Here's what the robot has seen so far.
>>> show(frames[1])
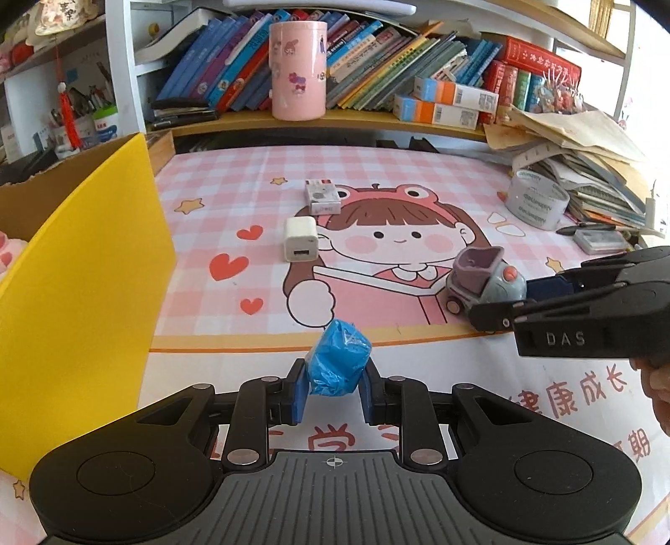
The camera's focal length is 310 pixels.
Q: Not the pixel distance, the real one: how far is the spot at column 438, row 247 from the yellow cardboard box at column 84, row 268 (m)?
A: 0.266 metres
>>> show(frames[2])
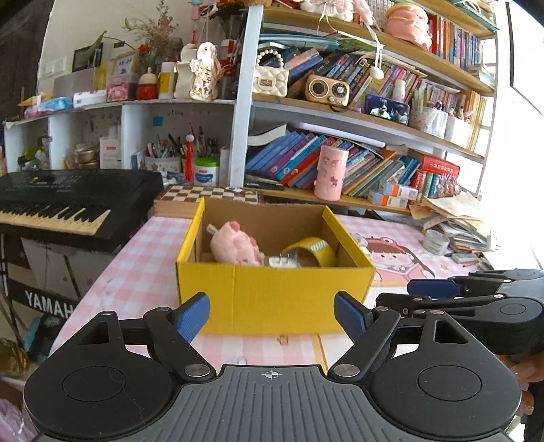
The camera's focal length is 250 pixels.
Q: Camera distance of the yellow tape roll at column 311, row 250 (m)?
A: 0.381 metres
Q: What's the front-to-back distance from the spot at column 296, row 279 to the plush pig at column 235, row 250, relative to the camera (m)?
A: 0.125 metres
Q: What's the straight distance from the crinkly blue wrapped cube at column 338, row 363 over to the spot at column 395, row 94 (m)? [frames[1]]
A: 0.501 metres
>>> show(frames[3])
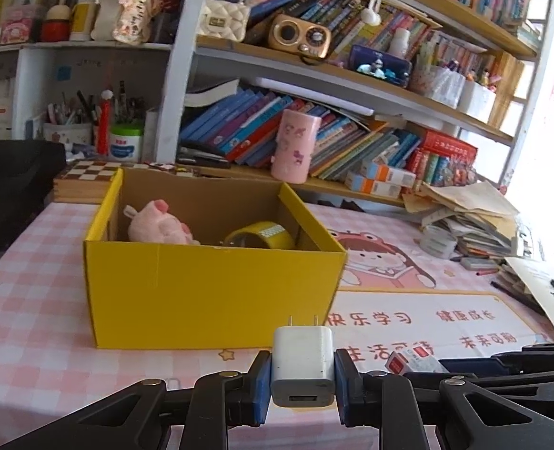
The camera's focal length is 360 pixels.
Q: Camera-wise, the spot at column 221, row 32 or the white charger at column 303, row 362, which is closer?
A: the white charger at column 303, row 362
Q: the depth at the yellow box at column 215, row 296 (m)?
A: 0.303 metres
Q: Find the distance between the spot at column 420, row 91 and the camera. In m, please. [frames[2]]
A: 0.640 metres
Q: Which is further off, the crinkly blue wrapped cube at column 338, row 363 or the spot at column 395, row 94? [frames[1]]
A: the spot at column 395, row 94
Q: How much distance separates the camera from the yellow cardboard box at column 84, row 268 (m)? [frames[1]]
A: 0.113 metres
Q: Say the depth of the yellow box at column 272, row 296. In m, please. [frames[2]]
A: 0.285 metres
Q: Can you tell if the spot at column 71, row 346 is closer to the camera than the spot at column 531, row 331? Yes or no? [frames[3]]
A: yes
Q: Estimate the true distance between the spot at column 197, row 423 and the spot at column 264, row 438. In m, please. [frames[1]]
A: 0.020 metres
